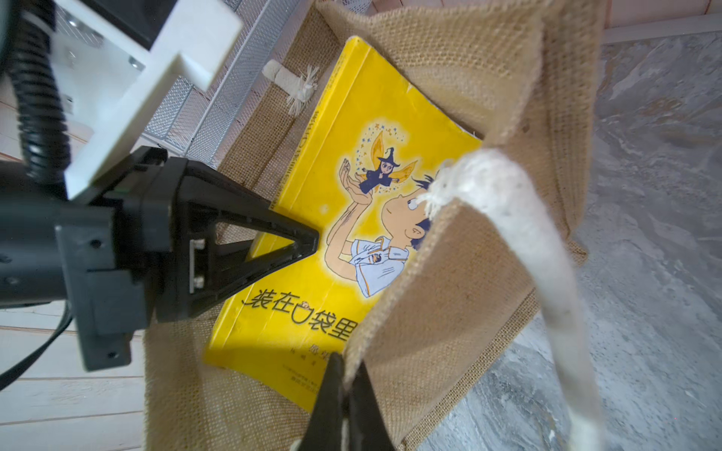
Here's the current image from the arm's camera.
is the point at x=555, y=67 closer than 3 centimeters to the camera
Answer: No.
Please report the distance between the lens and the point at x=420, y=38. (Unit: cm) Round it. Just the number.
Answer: 10
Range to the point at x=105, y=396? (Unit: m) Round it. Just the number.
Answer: 0.44
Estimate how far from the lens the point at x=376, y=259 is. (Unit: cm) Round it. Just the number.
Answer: 17
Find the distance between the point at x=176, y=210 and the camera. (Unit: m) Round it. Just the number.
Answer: 0.10
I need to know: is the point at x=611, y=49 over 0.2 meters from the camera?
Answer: Yes.
